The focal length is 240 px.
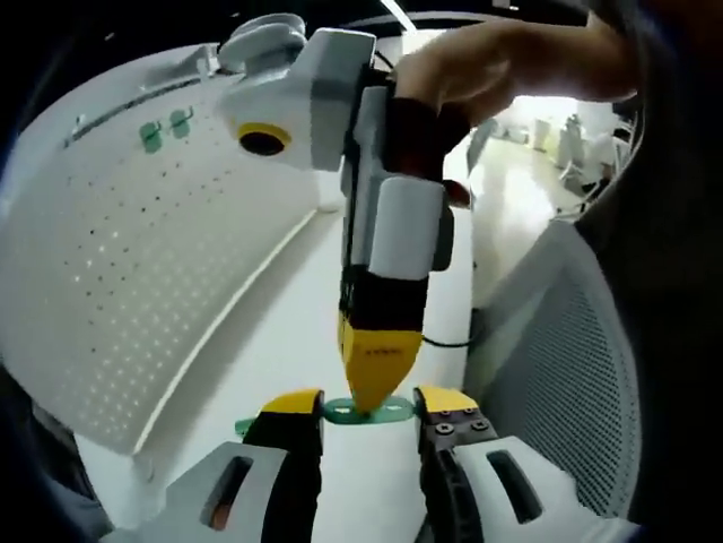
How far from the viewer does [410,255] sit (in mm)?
69

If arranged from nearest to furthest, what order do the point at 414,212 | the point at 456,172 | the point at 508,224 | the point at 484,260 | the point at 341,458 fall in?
the point at 414,212 → the point at 341,458 → the point at 456,172 → the point at 484,260 → the point at 508,224

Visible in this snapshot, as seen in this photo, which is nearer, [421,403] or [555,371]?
[421,403]

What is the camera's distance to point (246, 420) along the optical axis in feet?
0.738

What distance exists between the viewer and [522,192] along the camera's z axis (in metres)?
2.251

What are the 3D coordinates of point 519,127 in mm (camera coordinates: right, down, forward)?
(3139, -3027, 3418)

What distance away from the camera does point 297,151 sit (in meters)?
0.103

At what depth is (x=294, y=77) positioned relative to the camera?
6.1 cm

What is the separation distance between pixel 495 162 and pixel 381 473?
13.095ft

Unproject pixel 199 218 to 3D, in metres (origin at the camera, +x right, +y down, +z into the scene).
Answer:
(-0.249, -0.087, 0.293)

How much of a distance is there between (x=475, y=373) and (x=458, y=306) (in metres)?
0.106

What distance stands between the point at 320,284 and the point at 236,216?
0.622 feet

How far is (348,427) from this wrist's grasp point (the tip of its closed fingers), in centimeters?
15.2

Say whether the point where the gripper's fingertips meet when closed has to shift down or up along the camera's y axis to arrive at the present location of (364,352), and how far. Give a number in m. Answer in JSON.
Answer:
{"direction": "up", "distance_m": 0.025}

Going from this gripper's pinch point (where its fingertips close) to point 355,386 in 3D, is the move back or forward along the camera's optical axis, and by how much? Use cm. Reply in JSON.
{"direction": "back", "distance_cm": 4.0}

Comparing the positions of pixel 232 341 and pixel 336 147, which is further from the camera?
pixel 232 341

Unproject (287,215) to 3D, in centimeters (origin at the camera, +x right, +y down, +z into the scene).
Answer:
(-16.8, -13.3, 49.4)

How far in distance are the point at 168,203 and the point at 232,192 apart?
122 millimetres

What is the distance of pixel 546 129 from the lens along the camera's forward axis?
302.9 cm

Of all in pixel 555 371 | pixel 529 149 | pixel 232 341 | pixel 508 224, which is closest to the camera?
pixel 555 371

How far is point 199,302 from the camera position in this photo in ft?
1.034

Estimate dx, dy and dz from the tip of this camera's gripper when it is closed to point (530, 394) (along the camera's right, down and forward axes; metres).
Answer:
(0.139, 0.046, 0.021)

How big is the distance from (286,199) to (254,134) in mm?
425

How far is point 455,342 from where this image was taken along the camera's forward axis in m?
0.282

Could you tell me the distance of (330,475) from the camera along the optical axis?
0.184 m

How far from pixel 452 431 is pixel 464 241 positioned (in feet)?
1.339
